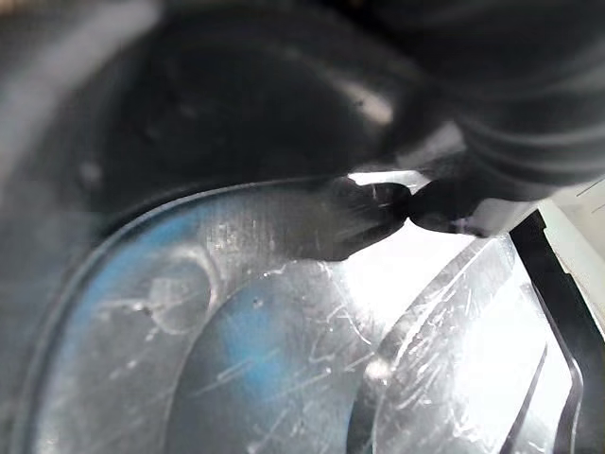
> What is the Euclidean distance between the surface at column 217, row 300 and the surface at column 164, row 218, in cm?
2.1 cm.
> What is the Euclidean distance between the surface at column 286, row 179 and the surface at column 336, row 371, in cm?
4.9 cm.
> What is the Euclidean distance between the surface at column 189, row 436 and the surface at column 19, row 253, in cm?
4.2 cm.
